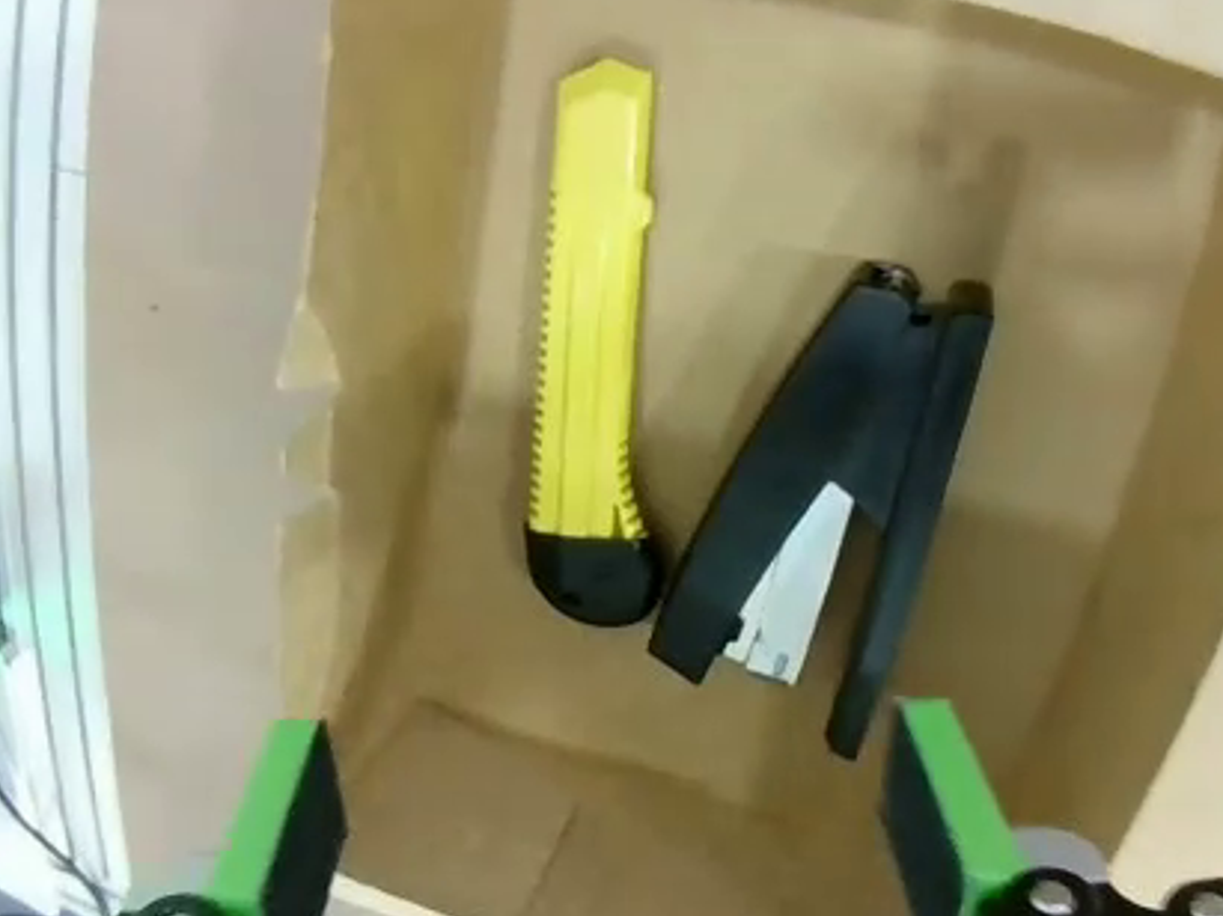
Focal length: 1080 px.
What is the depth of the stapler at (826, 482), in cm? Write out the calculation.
True span ≈ 4.9 cm
Edges: (742, 446), (933, 530)
Span in the image = √((933 - 742)² + (530 - 446)²) = 209 px
Depth = focal length × true span / span in the image = 1080 × 4.9 / 209 = 25.3 cm
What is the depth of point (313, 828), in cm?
12.5
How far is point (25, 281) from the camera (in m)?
0.49
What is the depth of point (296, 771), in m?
0.12
